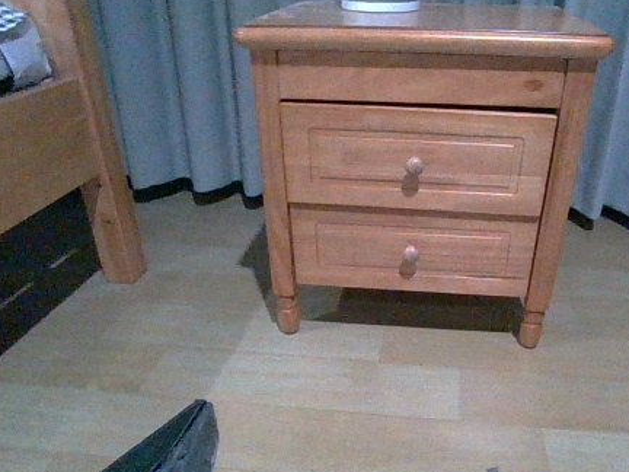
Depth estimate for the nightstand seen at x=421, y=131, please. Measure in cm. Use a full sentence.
Seen from the camera, the nightstand seen at x=421, y=131 lies at a depth of 78.5 centimetres.
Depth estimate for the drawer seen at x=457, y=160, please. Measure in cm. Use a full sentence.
Seen from the camera, the drawer seen at x=457, y=160 lies at a depth of 79.9 centimetres.
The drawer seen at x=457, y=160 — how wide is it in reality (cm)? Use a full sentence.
The drawer seen at x=457, y=160 has a width of 13.8 centimetres.
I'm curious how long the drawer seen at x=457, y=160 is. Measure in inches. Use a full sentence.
From one end to the other, the drawer seen at x=457, y=160 is roughly 14.3 inches.
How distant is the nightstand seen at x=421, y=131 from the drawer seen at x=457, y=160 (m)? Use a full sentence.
As the crow flies, the drawer seen at x=457, y=160 to the nightstand seen at x=421, y=131 is 0.064 metres.
